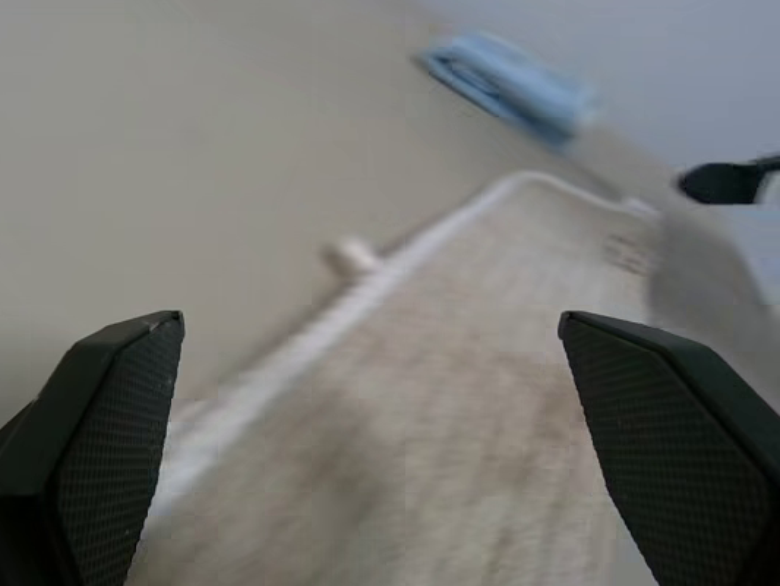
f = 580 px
Taking its longest dimension, the light blue cloth measures about 6 inches.
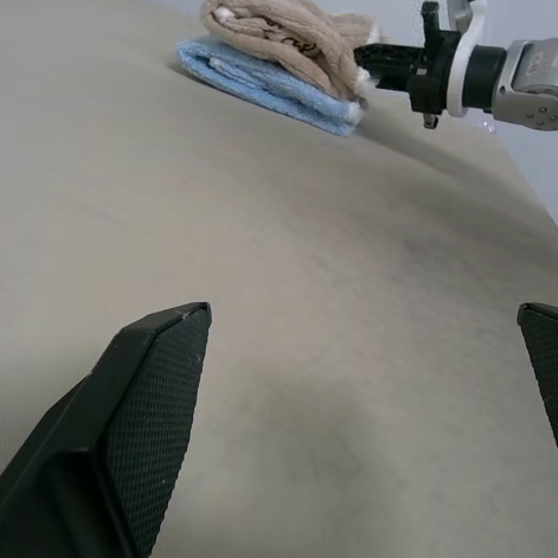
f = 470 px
Taking its longest dimension, the light blue towel measures about 7 inches.
